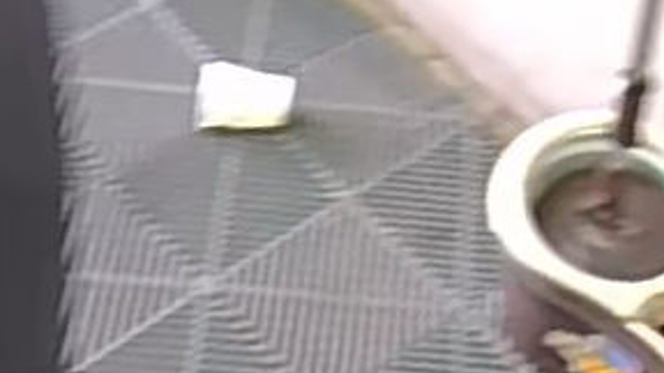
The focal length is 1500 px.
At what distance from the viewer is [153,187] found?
5.738ft

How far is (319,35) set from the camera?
2.008 m

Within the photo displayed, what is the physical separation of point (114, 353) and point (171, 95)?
1.178 feet

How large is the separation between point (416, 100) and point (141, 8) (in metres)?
0.370

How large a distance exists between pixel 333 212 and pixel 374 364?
21.4 centimetres

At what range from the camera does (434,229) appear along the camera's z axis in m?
1.714

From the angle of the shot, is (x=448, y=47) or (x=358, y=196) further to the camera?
(x=448, y=47)

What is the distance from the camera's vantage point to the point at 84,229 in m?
1.695

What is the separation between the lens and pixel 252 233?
1.729 m

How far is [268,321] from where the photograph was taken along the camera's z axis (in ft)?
5.424

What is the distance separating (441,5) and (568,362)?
0.578 m

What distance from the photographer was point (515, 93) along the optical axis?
6.158ft

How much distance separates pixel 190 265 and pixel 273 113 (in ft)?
0.712

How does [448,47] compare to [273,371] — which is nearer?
[273,371]

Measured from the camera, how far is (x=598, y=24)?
1804mm

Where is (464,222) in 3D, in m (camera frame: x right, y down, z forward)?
(0.151, 0.041, 1.702)

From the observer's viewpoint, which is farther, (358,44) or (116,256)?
(358,44)

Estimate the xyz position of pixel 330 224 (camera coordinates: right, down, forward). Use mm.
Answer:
(-1, 44, 1737)

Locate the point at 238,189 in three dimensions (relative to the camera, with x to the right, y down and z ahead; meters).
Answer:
(-0.108, 0.004, 1.765)

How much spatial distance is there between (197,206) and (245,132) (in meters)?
0.113

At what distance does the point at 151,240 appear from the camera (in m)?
1.707
